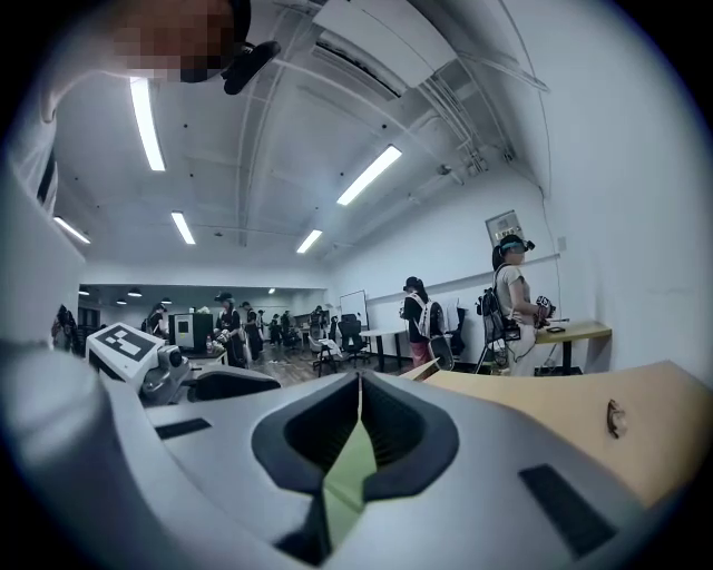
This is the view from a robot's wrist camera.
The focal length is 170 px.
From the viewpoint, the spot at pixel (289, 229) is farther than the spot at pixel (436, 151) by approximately 7.5 ft.
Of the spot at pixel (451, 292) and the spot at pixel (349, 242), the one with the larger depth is the spot at pixel (349, 242).
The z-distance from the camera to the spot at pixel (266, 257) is 15.8 ft.
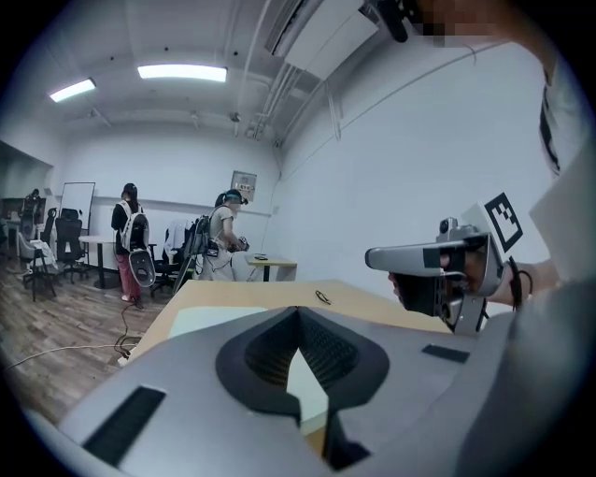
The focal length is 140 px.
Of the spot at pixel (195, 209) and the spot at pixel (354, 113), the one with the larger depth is the spot at pixel (195, 209).
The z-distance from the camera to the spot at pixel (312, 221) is 5.1 ft.
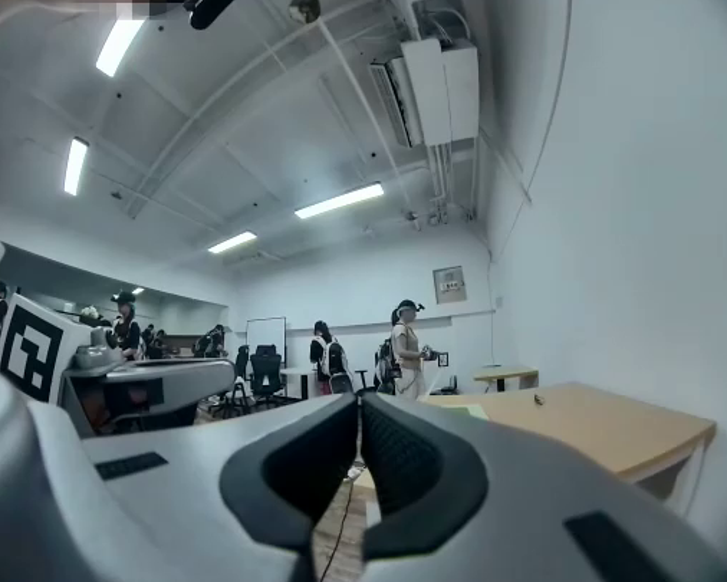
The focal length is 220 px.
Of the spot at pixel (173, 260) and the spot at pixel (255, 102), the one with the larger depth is the spot at pixel (173, 260).
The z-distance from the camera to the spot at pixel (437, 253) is 11.6 ft.
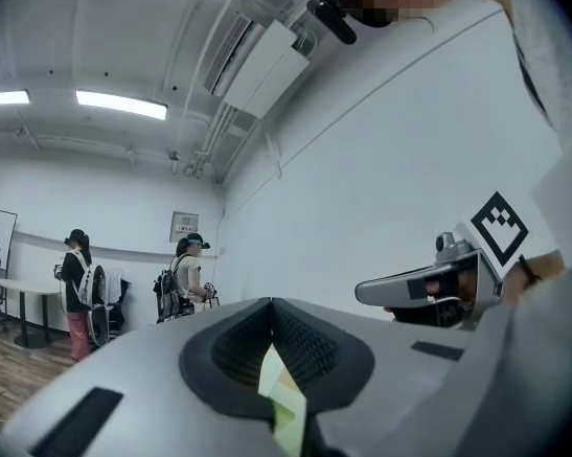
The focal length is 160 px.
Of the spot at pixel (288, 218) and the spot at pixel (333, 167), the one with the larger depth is the spot at pixel (288, 218).
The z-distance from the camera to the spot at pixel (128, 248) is 5.9 ft.
